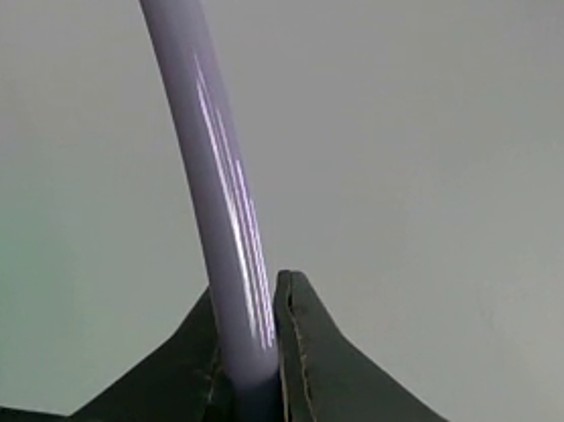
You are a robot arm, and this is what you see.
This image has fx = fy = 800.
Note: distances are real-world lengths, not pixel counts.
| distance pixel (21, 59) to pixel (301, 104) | 33.5 cm |
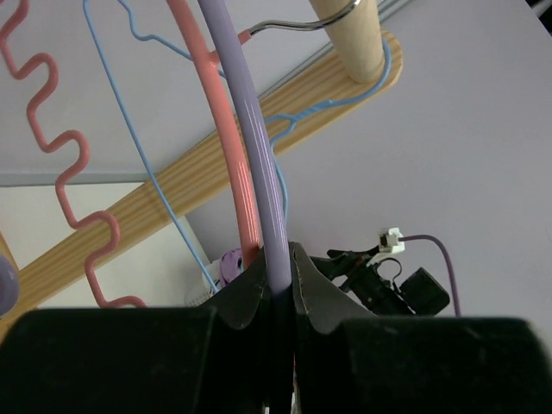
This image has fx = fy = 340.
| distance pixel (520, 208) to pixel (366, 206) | 32.5 cm |
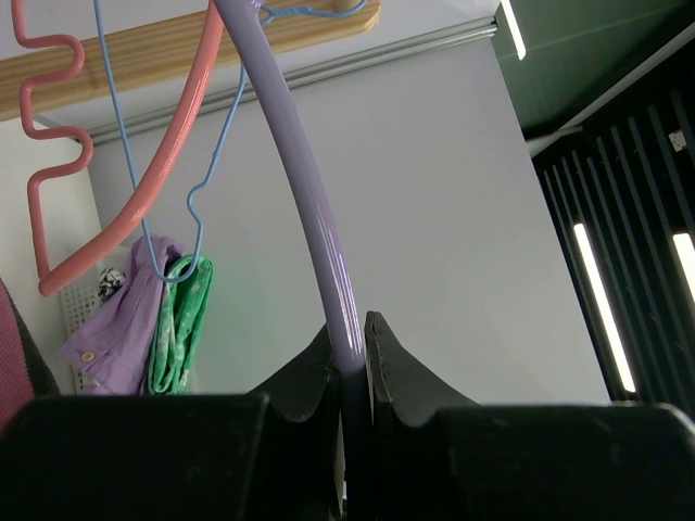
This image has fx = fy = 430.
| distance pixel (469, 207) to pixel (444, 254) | 11.6 cm |
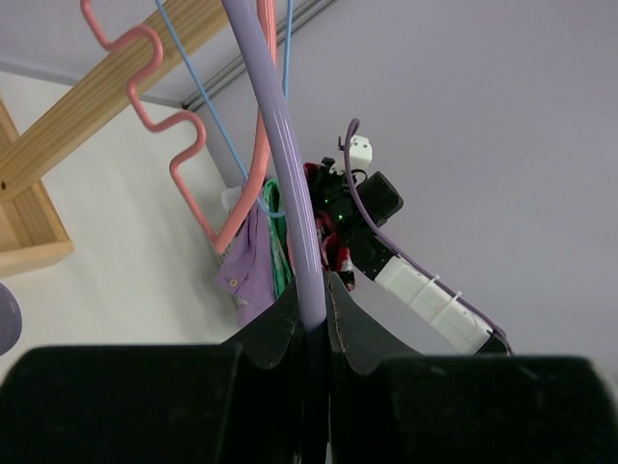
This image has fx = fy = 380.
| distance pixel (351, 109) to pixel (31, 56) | 60.9 cm |
